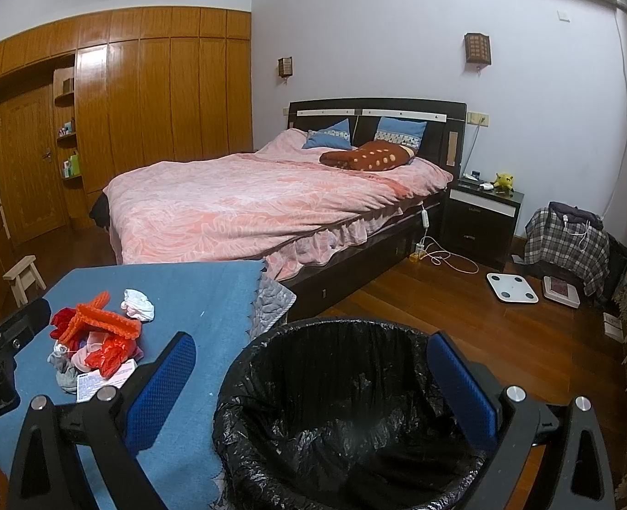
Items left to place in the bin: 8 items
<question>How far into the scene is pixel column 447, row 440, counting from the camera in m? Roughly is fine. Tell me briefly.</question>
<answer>The depth is 0.28 m.</answer>
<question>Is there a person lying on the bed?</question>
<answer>No, there is not.</answer>
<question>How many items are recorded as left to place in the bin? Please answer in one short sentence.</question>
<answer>There are 8 items left to place in the bin.</answer>
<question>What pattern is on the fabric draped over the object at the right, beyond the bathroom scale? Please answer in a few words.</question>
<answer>A checked pattern</answer>
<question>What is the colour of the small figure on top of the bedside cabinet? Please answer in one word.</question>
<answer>Yellow</answer>
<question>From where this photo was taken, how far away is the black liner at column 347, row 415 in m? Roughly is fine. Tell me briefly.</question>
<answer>Roughly 0.41 m from the viewpoint.</answer>
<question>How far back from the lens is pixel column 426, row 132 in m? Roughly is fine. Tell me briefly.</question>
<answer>The camera is 1.81 m from pixel column 426, row 132.</answer>
